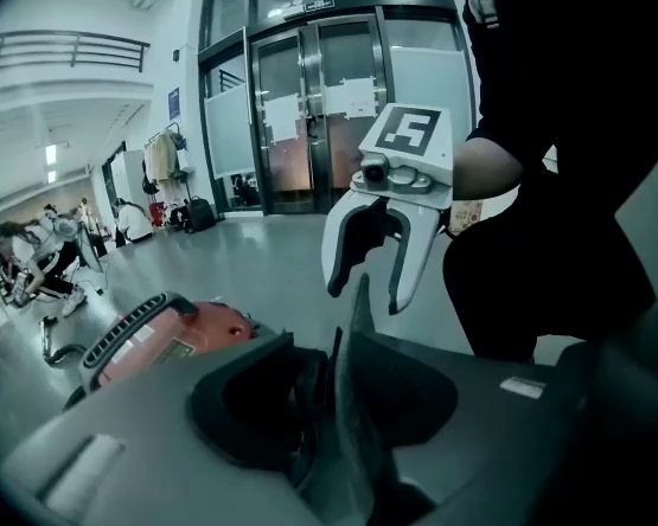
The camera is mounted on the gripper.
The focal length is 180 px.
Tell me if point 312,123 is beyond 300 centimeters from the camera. nope
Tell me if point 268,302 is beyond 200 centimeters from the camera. nope
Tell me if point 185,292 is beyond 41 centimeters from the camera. yep
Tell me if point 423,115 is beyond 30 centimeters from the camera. nope
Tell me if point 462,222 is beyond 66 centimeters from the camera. yep
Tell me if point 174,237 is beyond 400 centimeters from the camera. nope
